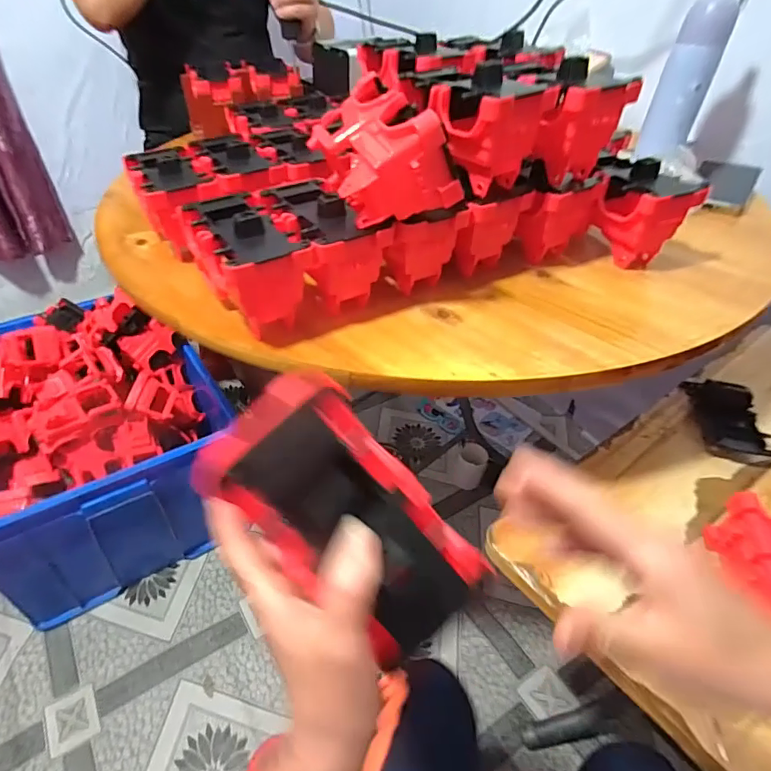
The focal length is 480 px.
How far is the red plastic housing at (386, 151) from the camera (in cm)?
43.2
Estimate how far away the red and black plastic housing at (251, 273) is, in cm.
46.2
